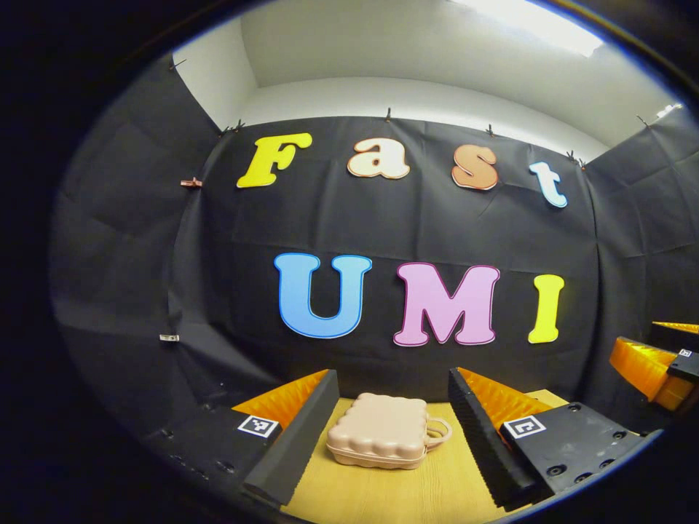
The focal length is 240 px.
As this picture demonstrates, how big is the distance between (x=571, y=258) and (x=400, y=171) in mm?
819

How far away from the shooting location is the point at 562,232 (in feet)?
2.192

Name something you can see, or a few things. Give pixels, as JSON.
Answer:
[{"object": "wooden table", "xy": [395, 495]}]

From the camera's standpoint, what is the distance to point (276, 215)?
0.846 metres

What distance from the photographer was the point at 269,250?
2.750 feet

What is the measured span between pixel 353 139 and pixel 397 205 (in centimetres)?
41.5

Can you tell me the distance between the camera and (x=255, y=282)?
0.850m

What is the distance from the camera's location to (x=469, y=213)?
0.749m

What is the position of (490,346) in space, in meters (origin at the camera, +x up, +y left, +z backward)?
(-0.352, -0.490, -0.686)

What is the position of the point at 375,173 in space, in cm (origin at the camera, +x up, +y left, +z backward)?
(38.7, -8.5, -85.1)

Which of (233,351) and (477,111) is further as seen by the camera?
(477,111)

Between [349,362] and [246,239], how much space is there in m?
0.645

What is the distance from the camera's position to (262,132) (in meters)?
0.970

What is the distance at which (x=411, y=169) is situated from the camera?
2.683 ft

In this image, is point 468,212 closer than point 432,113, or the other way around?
point 468,212

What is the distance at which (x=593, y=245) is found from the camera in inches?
24.31

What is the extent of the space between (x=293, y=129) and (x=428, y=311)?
1095mm

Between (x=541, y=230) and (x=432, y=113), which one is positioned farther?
(x=432, y=113)
